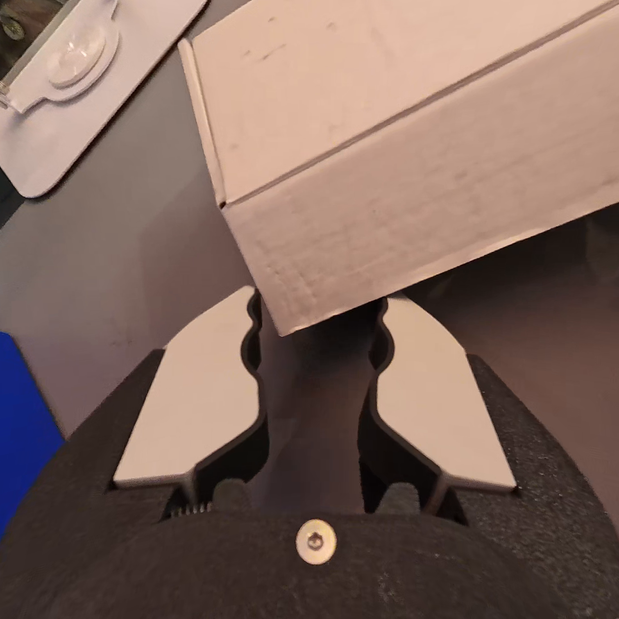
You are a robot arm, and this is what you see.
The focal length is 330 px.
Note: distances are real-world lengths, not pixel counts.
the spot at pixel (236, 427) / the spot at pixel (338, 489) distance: 84 mm
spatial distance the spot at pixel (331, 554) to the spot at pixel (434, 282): 117 mm
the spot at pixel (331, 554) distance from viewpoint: 48 mm
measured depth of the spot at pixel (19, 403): 188 mm
